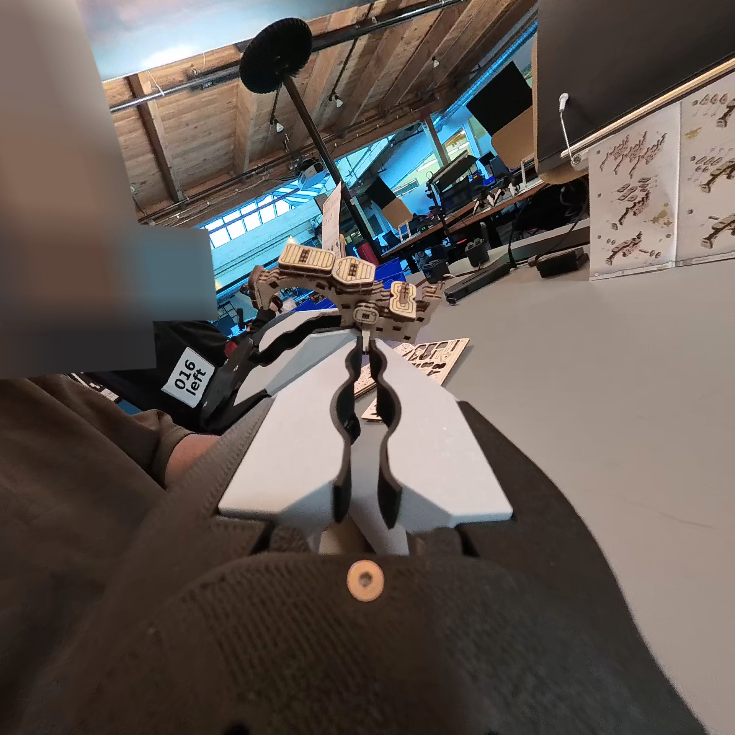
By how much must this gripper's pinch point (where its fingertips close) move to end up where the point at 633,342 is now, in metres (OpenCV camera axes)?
(0.232, -0.007, 0.116)

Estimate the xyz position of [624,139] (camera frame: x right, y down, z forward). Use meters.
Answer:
(0.297, -0.264, 0.357)

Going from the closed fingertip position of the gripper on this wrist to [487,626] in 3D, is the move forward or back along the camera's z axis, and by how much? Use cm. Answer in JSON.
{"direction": "back", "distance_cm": 10.8}

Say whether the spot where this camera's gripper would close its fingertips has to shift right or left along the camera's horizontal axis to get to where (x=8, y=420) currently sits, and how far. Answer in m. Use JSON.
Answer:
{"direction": "left", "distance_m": 0.269}

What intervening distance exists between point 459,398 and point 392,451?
27.3 cm

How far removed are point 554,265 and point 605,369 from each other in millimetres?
290

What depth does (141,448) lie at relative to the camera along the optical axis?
0.33 meters

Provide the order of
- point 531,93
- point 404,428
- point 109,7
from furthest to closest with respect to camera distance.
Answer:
point 109,7, point 531,93, point 404,428

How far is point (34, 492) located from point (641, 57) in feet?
2.27

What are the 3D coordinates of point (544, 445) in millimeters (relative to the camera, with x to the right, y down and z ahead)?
(130, 57, 225)

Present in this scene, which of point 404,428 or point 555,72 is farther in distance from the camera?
point 555,72

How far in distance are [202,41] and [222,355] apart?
7.779 feet

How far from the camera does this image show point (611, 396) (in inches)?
9.14

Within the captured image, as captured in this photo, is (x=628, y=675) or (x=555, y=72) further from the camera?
(x=555, y=72)

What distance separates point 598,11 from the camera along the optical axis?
0.37 meters

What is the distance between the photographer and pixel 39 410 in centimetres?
25.0

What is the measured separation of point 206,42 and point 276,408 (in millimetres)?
3132

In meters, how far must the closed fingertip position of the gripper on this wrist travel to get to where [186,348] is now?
0.17

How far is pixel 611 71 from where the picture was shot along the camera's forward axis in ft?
1.21

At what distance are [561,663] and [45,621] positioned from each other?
256 millimetres

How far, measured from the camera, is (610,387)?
0.24m

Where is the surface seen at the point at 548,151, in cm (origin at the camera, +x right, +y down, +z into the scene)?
(26.3, -31.4, 44.9)

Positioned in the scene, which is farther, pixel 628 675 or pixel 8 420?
pixel 8 420

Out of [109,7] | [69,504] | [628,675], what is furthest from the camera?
[109,7]

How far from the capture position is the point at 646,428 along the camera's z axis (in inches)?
7.74

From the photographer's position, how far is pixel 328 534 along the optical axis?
0.26 meters

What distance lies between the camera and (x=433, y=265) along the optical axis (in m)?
0.88
